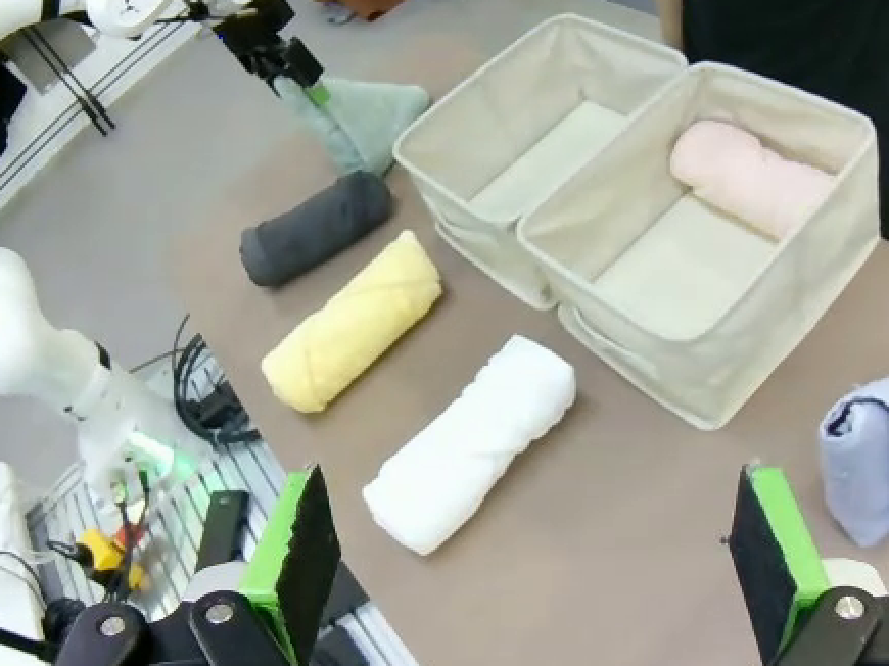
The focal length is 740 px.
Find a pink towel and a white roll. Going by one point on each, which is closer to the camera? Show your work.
Pink towel: at (724, 164), depth ~ 71.4 cm
White roll: at (432, 483), depth ~ 61.8 cm
Comparison: 61.8 < 71.4
Answer: white roll
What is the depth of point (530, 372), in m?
0.652
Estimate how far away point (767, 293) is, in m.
0.563
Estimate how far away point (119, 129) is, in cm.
365.0
